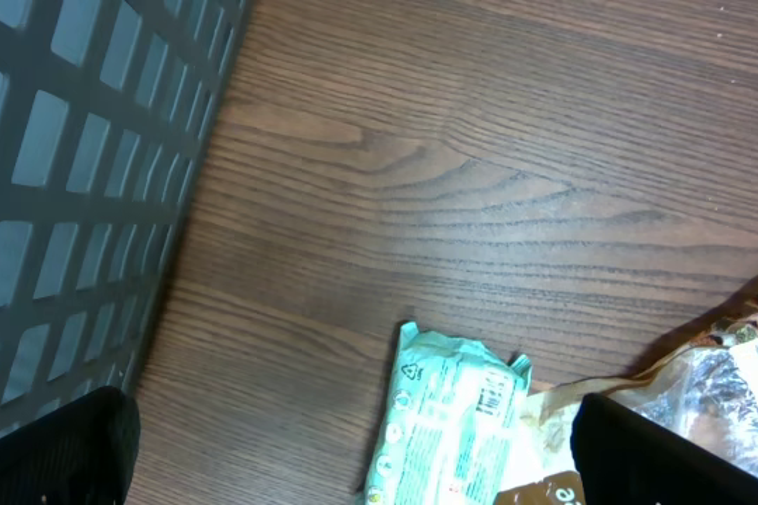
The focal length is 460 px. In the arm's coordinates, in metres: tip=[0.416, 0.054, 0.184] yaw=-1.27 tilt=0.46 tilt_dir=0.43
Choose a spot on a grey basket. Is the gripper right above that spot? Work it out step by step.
Grey basket: at (61, 91)
Where the gripper would land: (366, 308)
Offset right in the picture ≈ -0.084 m
Offset up in the picture ≈ 0.080 m
Picture right, in the arm's axes = (cos(yaw), sin(yaw)) = (cos(-1.27), sin(-1.27)) = (0.296, -0.955)
Picture up, in the arm's axes = (-sin(yaw), cos(yaw)) = (0.955, 0.296)
Move = offset right × picture right + offset up × picture up = -0.084 × (0.296, -0.955) + 0.080 × (0.955, 0.296) = (0.052, 0.104) m
Goal = tip + move = (0.416, 0.054) + (0.052, 0.104) = (0.468, 0.158) m
Distance to move = √(0.052² + 0.104²) = 0.116 m
Lined up (within 0.02 m)? 0.116 ≥ 0.02, so no
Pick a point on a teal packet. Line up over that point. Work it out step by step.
Teal packet: at (456, 393)
Where the gripper would land: (366, 308)
Offset right in the picture ≈ 0.052 m
Offset up in the picture ≈ -0.045 m
Picture right, in the arm's axes = (cos(yaw), sin(yaw)) = (cos(-1.27), sin(-1.27)) = (0.296, -0.955)
Picture up, in the arm's axes = (-sin(yaw), cos(yaw)) = (0.955, 0.296)
Move = offset right × picture right + offset up × picture up = 0.052 × (0.296, -0.955) + (-0.045) × (0.955, 0.296) = (-0.028, -0.063) m
Goal = tip + move = (0.416, 0.054) + (-0.028, -0.063) = (0.388, -0.009) m
Distance to move = √((-0.028)² + (-0.063)²) = 0.069 m
Lined up before moving (within 0.02 m)? 0.069 ≥ 0.02, so no
